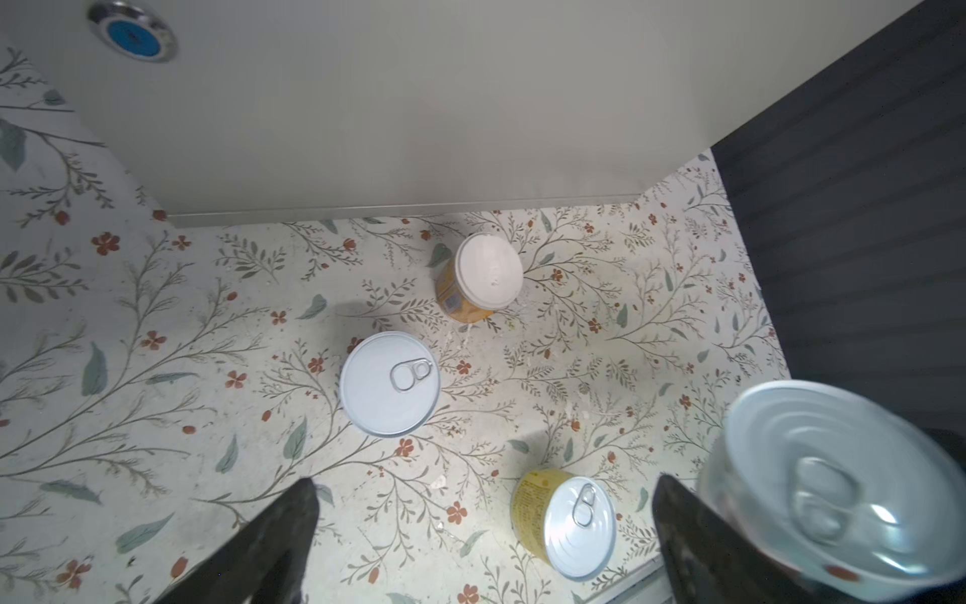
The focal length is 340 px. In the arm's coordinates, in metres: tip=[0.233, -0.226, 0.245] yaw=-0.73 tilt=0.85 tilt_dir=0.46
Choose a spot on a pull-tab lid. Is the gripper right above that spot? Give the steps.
Pull-tab lid: at (578, 521)
Going straight down, the gripper lands at: (377, 443)
Offset right in the image ~ 0.164 m
Offset up in the image ~ -0.060 m
Image right, in the arm's axes = (cos(yaw), sin(yaw)) = (cos(-0.73), sin(-0.73)) = (0.745, -0.667)
Image up, in the arm's axes = (-sin(yaw), cos(yaw)) = (0.667, 0.745)
Move = offset right * image right + offset up * image up = 0.164 * (0.745, -0.667) + (-0.060) * (0.667, 0.745) = (0.082, -0.154) m
Goal = tip + move = (0.233, -0.226) + (0.082, -0.154) = (0.315, -0.380) m
Distance to move = sqrt(0.082**2 + (-0.154)**2) = 0.174 m
Lined up (within 0.02 m)? 0.174 >= 0.02, so no
